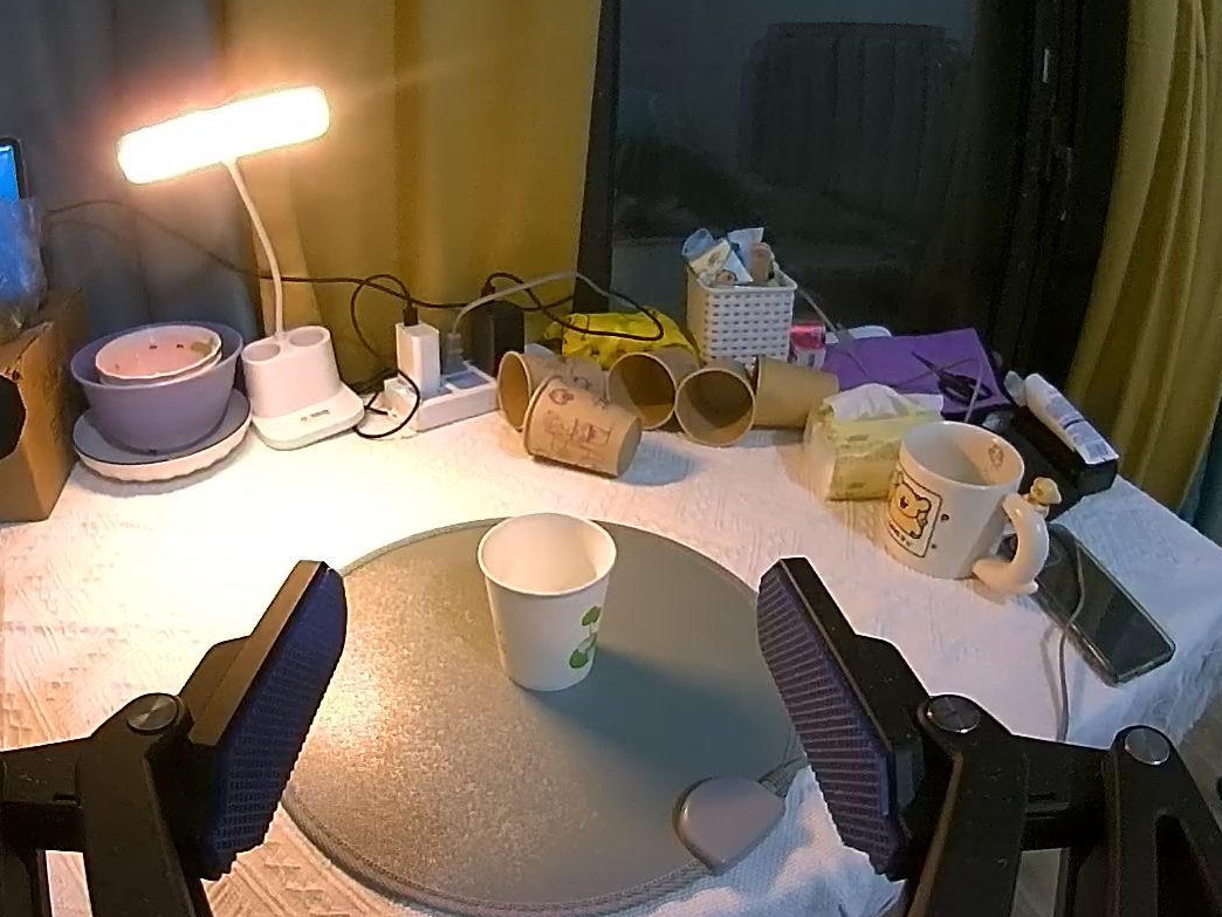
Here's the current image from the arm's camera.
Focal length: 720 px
1. is the phone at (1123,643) closer to the camera than the desk lamp or farther? one word please
closer
2. Camera directions only: what left/right, up/down and forward/back move takes the phone at (1123,643) to the cup at (544,563)? (Unit: cm) Positive means right and down and forward.
[-39.0, -7.4, 5.4]
3. If the cup at (544,563) had to go to where the white mug at (954,495) is, what would the move be in the camera's left/right, up/down and forward/back directions? (Unit: cm) Use signs: + is right and down and forward.
[27.6, -2.6, 2.7]
4. Horizontal direction for moving the desk lamp to the white mug? (left/right)
right
